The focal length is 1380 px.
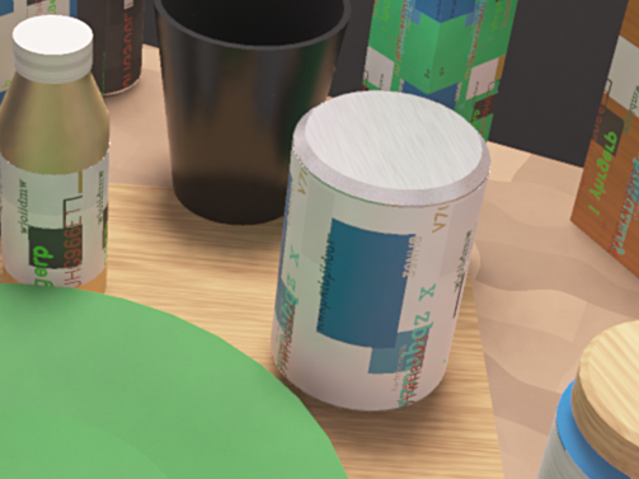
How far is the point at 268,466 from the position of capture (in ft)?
1.660

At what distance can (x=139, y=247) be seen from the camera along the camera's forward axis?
0.623m

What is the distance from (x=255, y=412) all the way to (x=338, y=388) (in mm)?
38

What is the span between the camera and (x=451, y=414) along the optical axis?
0.559m

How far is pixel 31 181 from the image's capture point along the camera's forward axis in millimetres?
537

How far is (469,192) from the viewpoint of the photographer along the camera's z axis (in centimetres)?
49.8

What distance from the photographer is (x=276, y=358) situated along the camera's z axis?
0.564 m

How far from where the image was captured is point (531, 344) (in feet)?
1.966

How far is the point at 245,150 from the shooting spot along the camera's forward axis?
61.1cm

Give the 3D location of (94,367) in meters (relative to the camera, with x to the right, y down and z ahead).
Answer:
(-0.089, 0.051, 0.541)

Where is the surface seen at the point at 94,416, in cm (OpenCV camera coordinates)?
(-8.7, 6.8, 52.9)
